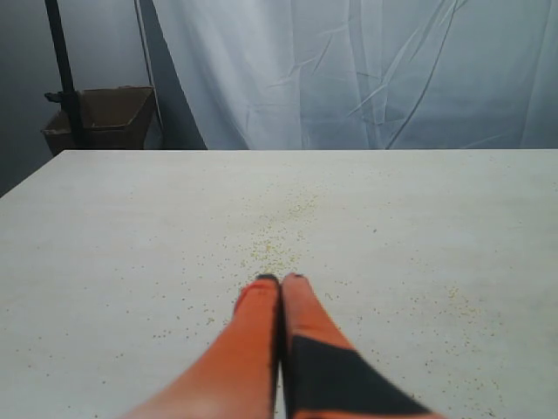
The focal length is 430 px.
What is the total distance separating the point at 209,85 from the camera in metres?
0.886

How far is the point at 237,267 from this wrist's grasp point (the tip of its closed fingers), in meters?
0.339

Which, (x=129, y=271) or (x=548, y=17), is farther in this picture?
(x=548, y=17)

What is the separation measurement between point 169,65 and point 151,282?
714 mm

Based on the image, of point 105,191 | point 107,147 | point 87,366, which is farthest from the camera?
point 107,147

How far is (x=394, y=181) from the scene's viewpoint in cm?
61.2

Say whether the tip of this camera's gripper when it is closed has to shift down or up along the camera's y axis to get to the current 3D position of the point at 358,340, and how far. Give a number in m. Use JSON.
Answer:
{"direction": "down", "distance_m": 0.094}

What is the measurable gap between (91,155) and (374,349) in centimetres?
59.4

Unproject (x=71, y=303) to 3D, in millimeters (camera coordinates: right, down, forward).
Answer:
(-199, 109, 418)

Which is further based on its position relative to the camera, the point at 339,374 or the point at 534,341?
the point at 534,341

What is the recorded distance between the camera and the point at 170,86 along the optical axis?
3.458 ft

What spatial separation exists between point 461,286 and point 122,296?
327 millimetres

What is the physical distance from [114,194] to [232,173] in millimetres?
173

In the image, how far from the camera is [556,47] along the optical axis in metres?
0.746

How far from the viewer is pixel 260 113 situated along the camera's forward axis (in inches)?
34.48

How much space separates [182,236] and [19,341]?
0.623 ft

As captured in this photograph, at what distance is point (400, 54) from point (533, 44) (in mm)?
221

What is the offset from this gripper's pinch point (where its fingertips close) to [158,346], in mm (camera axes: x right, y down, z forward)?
(-103, 101, 247)

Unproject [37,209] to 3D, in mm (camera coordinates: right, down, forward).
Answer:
(-324, 27, 585)

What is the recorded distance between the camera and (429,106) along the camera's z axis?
0.826 meters

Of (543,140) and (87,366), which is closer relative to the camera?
(87,366)

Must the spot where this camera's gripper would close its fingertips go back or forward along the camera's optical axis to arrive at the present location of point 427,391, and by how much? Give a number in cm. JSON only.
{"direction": "forward", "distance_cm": 19.6}

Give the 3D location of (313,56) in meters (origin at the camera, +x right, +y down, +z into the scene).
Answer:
(0.068, -0.253, 0.813)

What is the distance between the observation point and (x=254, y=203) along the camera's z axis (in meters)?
0.575

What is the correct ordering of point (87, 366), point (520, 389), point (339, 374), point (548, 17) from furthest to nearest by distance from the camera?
1. point (548, 17)
2. point (87, 366)
3. point (520, 389)
4. point (339, 374)

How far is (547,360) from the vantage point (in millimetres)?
332

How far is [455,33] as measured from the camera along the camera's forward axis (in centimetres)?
76.2
